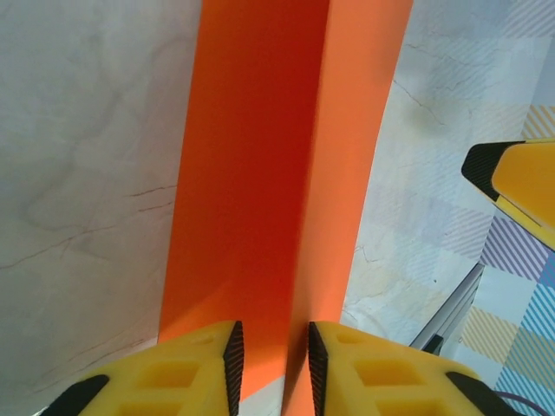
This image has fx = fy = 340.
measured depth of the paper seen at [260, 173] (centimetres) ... 7.6
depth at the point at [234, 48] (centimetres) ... 7.4
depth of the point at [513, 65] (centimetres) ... 30.6
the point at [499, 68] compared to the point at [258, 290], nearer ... point at [258, 290]
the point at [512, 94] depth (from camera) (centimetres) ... 33.9
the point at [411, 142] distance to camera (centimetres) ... 18.7
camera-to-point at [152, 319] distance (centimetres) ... 9.3
